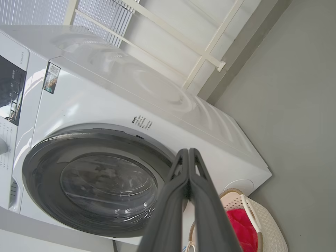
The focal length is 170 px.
Q: I'd like the distance from the camera to the point at (187,138). Report lengths in cm. A rough figure will do.
A: 48 centimetres
Q: Is the control panel seen at (4,87) nearer the camera than the point at (162,97) is? Return a boolean.
A: true
Q: is the point at (314,84) further away than 100 centimetres from cam
Return a boolean.
A: false
